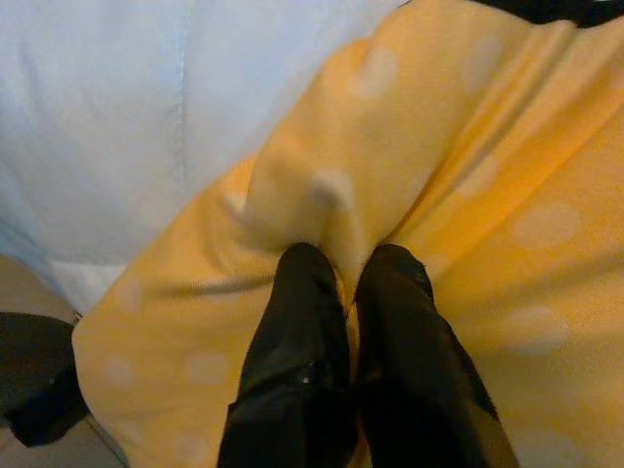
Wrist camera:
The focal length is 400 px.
between the surface at (x=383, y=111) and the surface at (x=215, y=102) which is further from camera
The surface at (x=215, y=102)

The surface at (x=74, y=133) or the surface at (x=597, y=426), which one's closer?
The surface at (x=597, y=426)

Assess if the surface at (x=523, y=307) is at a larger distance from the camera than the surface at (x=70, y=194). Return a boolean.
False

Can you estimate how far the surface at (x=74, y=133) is from the surface at (x=269, y=91)?
Approx. 6.8 cm

Please determine how far apart the surface at (x=597, y=426) and the surface at (x=70, y=194) are.
Approx. 15.3 cm

How much distance separates the camera from the surface at (x=269, y=91)?
Approx. 10.2 cm

Could you work out the distance between the surface at (x=215, y=102) and the surface at (x=523, y=307)?
Approx. 9.0 cm

